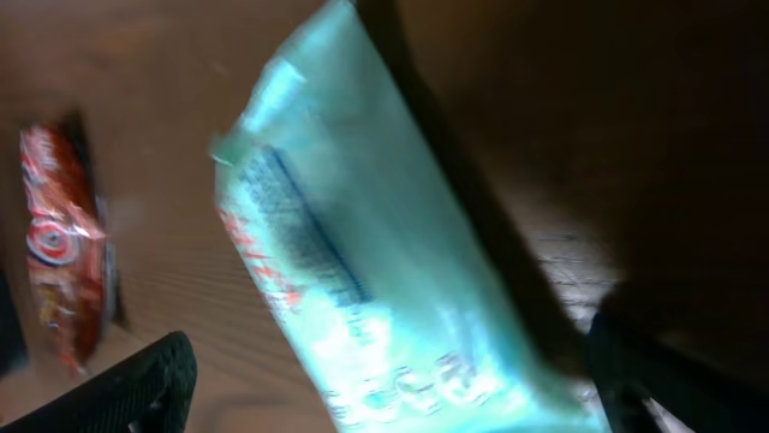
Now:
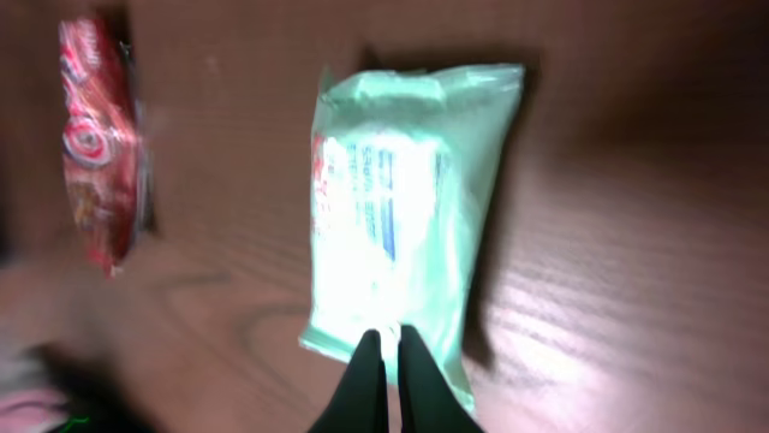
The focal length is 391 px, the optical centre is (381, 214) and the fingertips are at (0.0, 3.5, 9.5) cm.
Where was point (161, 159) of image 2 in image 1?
[124, 250]
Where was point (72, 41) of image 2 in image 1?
[29, 148]
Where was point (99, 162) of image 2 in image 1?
[63, 262]
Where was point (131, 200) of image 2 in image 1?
[97, 296]
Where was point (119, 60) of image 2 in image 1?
[77, 162]
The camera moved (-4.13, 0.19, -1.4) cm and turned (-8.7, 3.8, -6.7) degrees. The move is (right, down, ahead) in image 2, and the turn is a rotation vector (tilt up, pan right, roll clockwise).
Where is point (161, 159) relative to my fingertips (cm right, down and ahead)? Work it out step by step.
Match in image 1: (124, 250)
Lens distortion: small
Corrected for the turn = (124, 250) rotated by (8.7, -3.8, 6.7) degrees = (85, 158)
Disparity in x = 85 − 161 = -76 px
Pixels from centre = 85 − 381 = -296 px
Depth = (focal length × move right − pixels from centre × move ahead) ÷ disparity = (391 × (-4.13) − (-296) × (-1.4)) ÷ (-76) = (-1614.83 − 414.4) ÷ (-76) = -2029.23 ÷ (-76) = 26.7 cm
Right of the camera = (x − centre x) × depth ÷ focal length = (161 − 381) × 26.7 ÷ 391 = -15.0 cm
Down from the camera = (y − centre y) × depth ÷ focal length = (159 − 214) × 26.7 ÷ 391 = -3.8 cm
Offset = (right, down, depth) − fingertips = (-15.0, -3.8, 26.7) − (0.0, 3.5, 9.5) = (-15.0, -7.3, 17.2) cm
Between the fingers? no
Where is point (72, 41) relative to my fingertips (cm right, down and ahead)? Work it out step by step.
Match in image 1: (29, 148)
Lens distortion: small
Corrected for the turn = (29, 148) rotated by (8.7, -3.8, 6.7) degrees = (-25, 30)
Disparity in x = -25 − 72 = -97 px
Pixels from centre = -25 − 381 = -406 px
Depth = (focal length × move right − pixels from centre × move ahead) ÷ disparity = (391 × (-4.13) − (-406) × (-1.4)) ÷ (-97) = (-1614.83 − 568.4) ÷ (-97) = -2183.23 ÷ (-97) = 22.5 cm
Right of the camera ≈ -18.0 cm
Down from the camera ≈ -10.1 cm
Offset = (right, down, depth) − fingertips = (-18.0, -10.1, 22.5) − (0.0, 3.5, 9.5) = (-18.0, -13.6, 13.0) cm
Between the fingers? no
